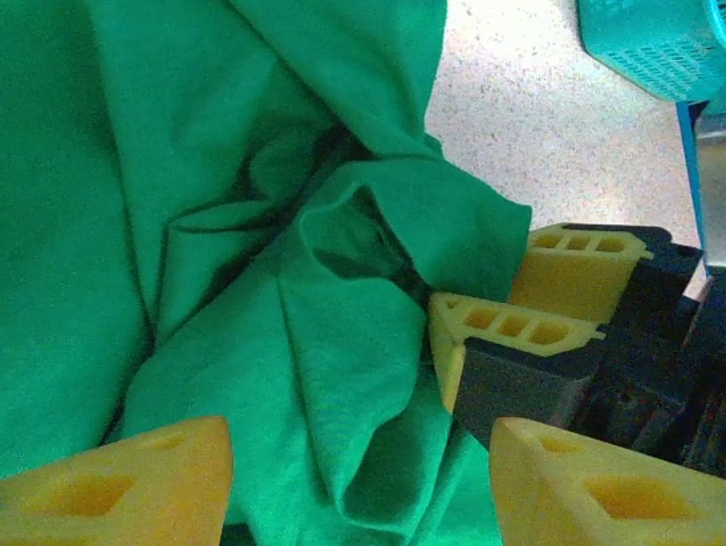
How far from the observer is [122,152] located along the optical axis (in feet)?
0.48

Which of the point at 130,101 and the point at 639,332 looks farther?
the point at 639,332

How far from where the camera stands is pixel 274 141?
0.19m

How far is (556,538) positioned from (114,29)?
0.17 m

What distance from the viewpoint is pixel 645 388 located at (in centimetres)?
13.0

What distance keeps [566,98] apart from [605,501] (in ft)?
1.35

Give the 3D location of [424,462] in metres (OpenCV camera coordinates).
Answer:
(0.021, 0.066, 0.184)

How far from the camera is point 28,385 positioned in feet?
0.48

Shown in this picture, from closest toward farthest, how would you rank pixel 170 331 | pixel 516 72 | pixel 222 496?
pixel 222 496 → pixel 170 331 → pixel 516 72

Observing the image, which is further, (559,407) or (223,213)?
(223,213)

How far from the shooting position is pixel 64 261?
14.9 cm

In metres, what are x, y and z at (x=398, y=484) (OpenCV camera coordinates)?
(0.012, 0.073, 0.181)

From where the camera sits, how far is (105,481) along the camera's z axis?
0.07m

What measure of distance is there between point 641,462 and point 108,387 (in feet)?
0.48

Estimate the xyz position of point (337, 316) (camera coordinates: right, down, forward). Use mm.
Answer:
(-8, 14, 169)

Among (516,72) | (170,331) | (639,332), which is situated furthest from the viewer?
(516,72)

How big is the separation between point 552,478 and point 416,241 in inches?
4.48

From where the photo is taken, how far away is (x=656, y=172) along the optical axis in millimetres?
537

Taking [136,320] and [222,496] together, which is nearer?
[222,496]

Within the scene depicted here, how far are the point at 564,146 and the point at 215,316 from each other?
1.124 ft

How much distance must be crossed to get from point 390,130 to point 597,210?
0.32 meters

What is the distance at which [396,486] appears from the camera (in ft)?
0.59

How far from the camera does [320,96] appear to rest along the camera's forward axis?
175 millimetres
